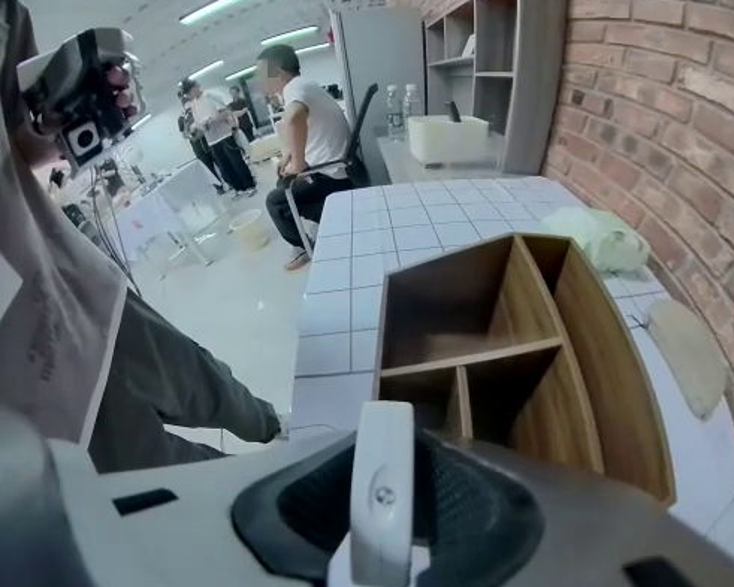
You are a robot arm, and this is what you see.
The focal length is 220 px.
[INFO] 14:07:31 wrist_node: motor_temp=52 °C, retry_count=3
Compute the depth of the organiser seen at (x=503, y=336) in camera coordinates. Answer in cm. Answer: 17.5
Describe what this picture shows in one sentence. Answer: A wooden box with several compartments stands on a white tabletop with a grid of dark lines beside a brick wall, with a gripper in the foreground and several people in the room behind.
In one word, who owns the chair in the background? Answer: Unknown
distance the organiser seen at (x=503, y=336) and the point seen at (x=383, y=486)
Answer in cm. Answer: 16.4
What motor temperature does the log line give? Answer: The log line gives a motor temperature of 52 °C.
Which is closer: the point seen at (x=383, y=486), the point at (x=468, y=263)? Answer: point seen at (x=383, y=486)
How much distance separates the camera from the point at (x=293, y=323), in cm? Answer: 120.9
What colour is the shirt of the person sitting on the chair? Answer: The seated person's shirt is white.
